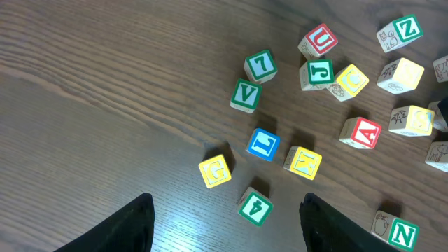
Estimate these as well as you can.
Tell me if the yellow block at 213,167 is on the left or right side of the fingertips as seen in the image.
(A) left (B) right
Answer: A
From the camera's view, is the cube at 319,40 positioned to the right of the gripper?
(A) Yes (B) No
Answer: A
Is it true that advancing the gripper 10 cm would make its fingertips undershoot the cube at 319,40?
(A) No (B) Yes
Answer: B
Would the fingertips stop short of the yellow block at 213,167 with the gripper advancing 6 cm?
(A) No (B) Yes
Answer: B
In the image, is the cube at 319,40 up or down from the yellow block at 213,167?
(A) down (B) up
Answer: B
